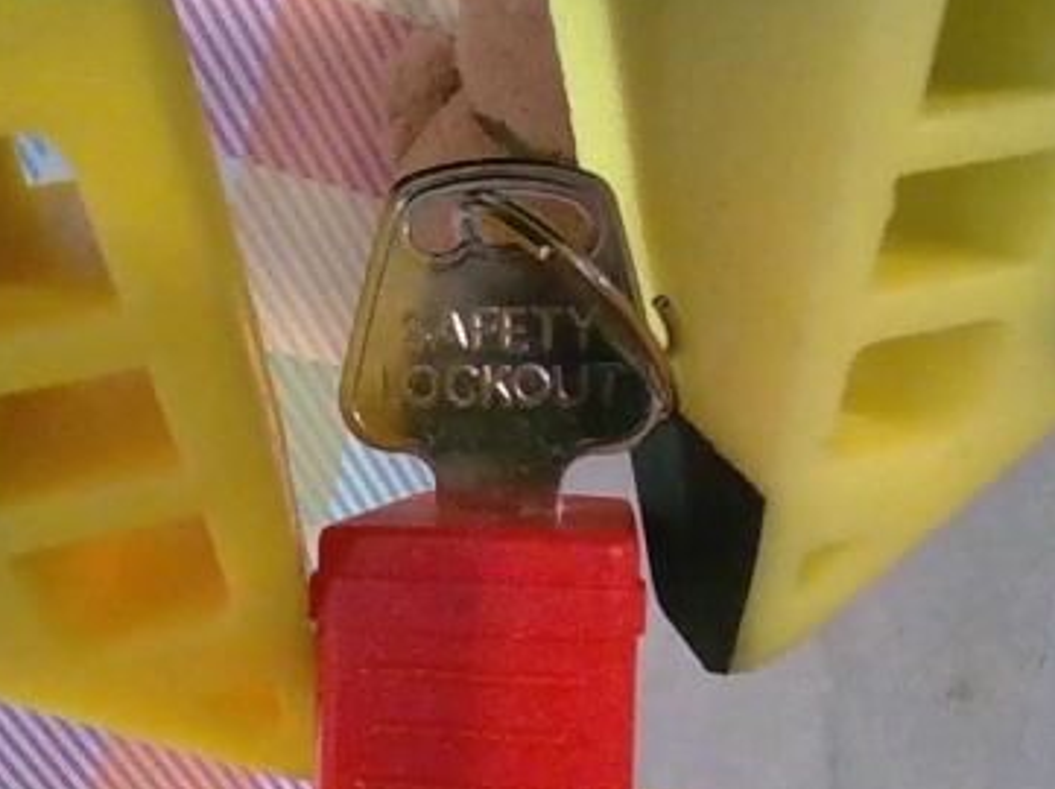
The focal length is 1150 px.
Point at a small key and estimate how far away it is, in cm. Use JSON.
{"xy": [504, 360], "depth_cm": 7.2}
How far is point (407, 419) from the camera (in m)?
0.073
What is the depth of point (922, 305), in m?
0.063
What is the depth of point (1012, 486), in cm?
28.6
